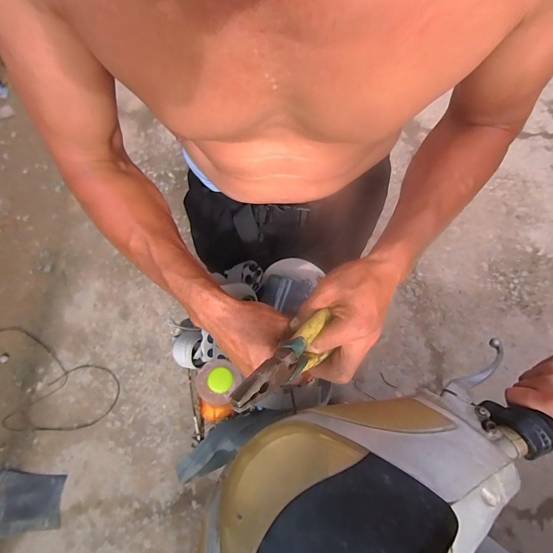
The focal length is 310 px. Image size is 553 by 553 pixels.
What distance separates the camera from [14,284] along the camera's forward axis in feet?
4.594

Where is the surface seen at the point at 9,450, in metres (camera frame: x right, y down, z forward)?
(-1.045, 0.681, 1.152)

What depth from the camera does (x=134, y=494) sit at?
3.643ft

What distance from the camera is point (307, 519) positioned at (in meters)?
0.249

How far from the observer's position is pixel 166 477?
44.84 inches

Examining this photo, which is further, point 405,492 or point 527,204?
point 527,204

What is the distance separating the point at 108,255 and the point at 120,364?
523mm

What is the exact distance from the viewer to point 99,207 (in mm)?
345

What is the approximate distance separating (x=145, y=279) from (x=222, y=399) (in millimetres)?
1027

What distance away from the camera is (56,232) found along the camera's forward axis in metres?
1.506

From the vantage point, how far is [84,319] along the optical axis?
4.404ft

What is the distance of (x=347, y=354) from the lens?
317 millimetres

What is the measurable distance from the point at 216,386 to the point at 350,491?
0.617 feet

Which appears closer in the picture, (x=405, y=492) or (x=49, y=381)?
(x=405, y=492)

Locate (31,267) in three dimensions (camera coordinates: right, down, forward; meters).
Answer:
(-1.164, -0.043, 1.434)

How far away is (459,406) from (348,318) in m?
0.167

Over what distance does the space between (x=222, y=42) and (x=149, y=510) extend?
55.75 inches

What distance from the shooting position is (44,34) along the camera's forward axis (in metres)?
0.219

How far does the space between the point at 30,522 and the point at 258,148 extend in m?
1.512

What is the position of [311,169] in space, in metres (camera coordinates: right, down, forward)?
(0.039, -0.122, 0.360)

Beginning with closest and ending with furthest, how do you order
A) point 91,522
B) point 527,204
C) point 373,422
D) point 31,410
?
point 373,422, point 91,522, point 31,410, point 527,204

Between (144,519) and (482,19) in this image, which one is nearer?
(482,19)

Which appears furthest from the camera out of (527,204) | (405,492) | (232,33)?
(527,204)
